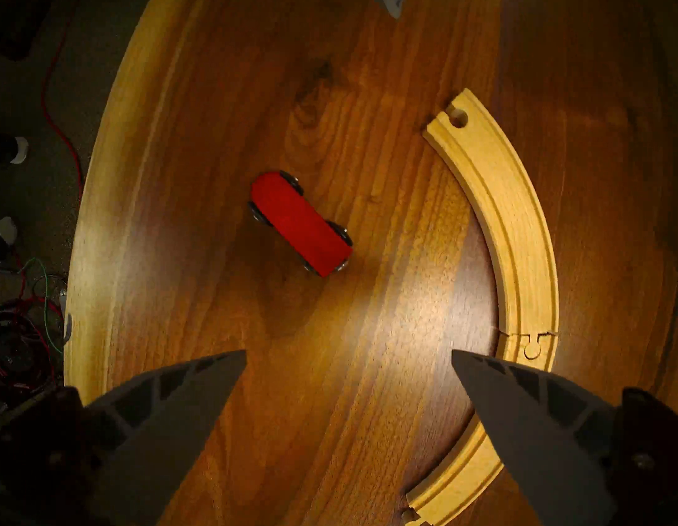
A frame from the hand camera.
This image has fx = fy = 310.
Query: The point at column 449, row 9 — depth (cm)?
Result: The camera is 18.4 cm from the point at column 449, row 9.
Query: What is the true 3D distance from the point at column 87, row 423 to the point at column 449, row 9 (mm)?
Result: Best guess: 278 mm.
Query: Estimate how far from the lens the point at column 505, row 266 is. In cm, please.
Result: The camera is 18.3 cm from the point at column 505, row 266.
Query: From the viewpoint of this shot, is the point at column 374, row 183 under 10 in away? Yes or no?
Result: Yes
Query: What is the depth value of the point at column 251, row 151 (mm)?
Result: It's roughly 189 mm from the lens.
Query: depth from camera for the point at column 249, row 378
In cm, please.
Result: Somewhere near 19.7 cm.
